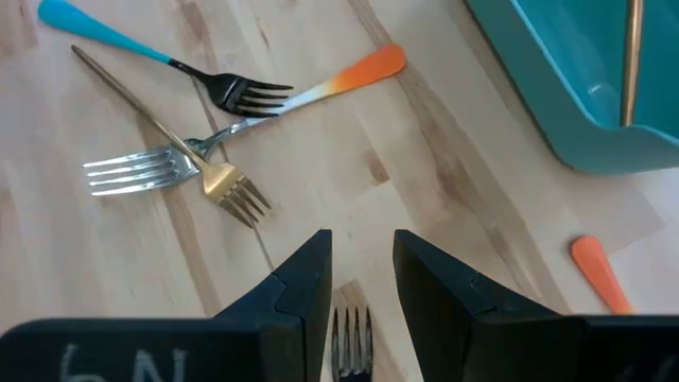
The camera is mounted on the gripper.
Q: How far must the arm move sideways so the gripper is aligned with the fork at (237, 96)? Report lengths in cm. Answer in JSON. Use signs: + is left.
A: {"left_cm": 8}
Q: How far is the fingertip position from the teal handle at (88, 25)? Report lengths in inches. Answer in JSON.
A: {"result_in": 10}
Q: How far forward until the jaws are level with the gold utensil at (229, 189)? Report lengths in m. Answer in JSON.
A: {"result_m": 0.10}
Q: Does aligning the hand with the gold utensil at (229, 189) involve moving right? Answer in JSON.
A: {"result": false}
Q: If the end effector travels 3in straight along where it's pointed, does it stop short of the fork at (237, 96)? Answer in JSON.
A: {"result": true}
